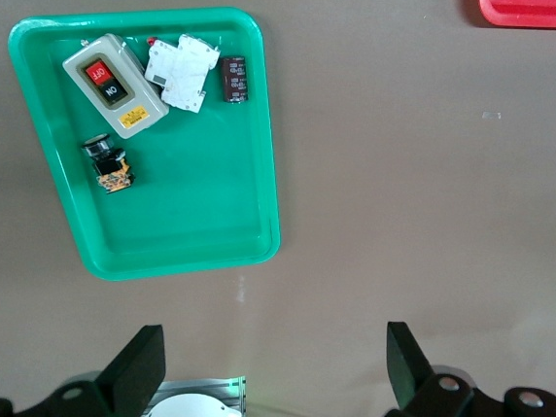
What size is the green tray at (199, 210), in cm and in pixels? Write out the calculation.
Actual size: about 33.3 cm
Edge pixels: (133, 13), (156, 275)
Size in pixels = sqrt((156 - 133)^2 + (275 - 13)^2) = 263 px
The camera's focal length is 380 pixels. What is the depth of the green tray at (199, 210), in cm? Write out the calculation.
Distance = focal length * actual size / size in pixels = 380 * 33.3 / 263 = 48.1 cm
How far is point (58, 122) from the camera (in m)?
0.432
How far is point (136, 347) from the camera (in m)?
0.128
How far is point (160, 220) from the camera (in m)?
0.517
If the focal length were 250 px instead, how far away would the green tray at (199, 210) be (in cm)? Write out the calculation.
Distance = focal length * actual size / size in pixels = 250 * 33.3 / 263 = 31.7 cm
